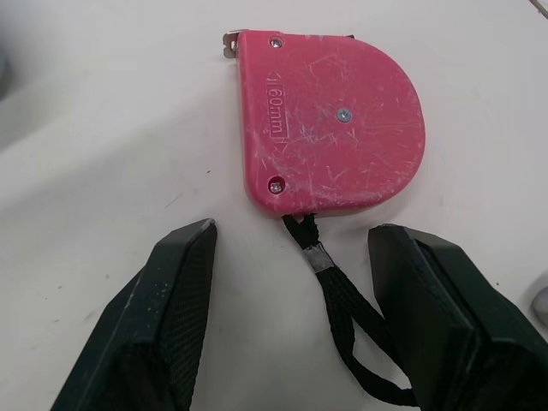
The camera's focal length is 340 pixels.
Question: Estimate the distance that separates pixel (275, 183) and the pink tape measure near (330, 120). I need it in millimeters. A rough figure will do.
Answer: 25 millimetres

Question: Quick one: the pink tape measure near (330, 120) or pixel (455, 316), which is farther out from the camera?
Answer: The pink tape measure near (330, 120)

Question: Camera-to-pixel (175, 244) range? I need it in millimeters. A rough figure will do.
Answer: 78 millimetres

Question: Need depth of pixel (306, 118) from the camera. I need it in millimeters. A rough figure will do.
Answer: 96 millimetres

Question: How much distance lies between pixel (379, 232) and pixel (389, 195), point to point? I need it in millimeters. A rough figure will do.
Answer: 11 millimetres

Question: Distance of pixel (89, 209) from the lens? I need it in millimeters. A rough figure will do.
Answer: 102 millimetres

